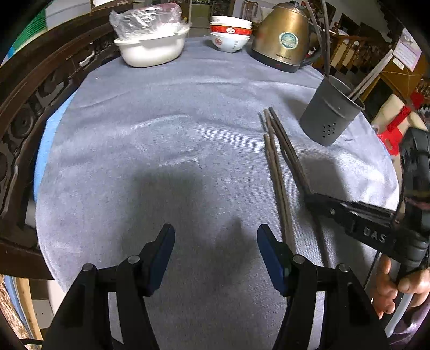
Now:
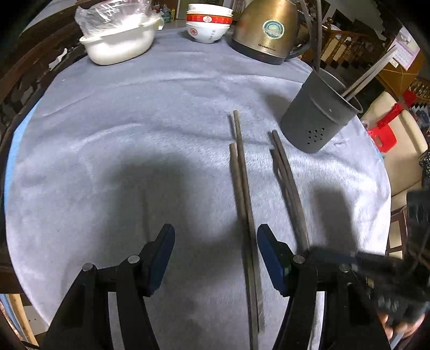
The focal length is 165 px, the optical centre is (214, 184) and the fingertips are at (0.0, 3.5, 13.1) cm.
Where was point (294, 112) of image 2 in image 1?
[311, 112]
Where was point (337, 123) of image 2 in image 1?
[345, 119]
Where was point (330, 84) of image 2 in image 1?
[339, 88]
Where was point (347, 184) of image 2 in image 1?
[357, 173]
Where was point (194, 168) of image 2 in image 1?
[237, 152]
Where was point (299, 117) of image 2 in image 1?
[315, 115]
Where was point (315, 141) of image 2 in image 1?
[328, 134]
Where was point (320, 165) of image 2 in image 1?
[334, 155]
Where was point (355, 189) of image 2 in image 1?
[364, 178]
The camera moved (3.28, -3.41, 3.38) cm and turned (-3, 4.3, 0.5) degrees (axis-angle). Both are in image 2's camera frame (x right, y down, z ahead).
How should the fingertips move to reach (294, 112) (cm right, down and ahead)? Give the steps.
Match in image 1: (311, 112)
Lens distortion: too large to triangulate
Depth ≈ 17.9 cm
Right of the camera ≈ 10.3 cm
Down from the camera ≈ -9.2 cm
From the fingertips = (right, down, depth) - fingertips = (10.3, -9.2, 17.9) - (0.0, 3.5, 13.1) = (10.3, -12.7, 4.8) cm
Between the fingers? no
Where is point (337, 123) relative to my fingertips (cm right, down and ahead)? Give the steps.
Match in image 1: (345, 119)
Lens distortion: too large to triangulate
Depth ≈ 14.5 cm
Right of the camera ≈ 14.5 cm
Down from the camera ≈ -7.1 cm
From the fingertips = (right, down, depth) - fingertips = (14.5, -7.1, 14.5) - (0.0, 3.5, 13.1) = (14.5, -10.6, 1.4) cm
Between the fingers? no
